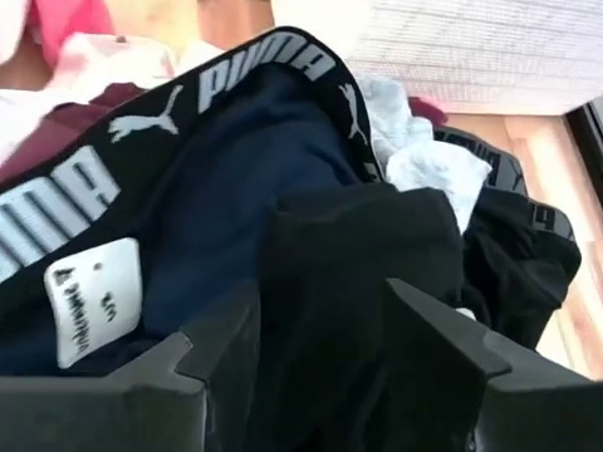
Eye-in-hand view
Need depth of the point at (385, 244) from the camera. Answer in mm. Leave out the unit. 147
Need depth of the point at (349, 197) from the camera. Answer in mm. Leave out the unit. 150
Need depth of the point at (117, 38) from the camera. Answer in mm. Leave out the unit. 289
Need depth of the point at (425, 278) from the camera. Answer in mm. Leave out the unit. 150
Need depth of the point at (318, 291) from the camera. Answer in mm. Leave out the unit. 140
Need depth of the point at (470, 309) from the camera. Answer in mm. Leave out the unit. 276
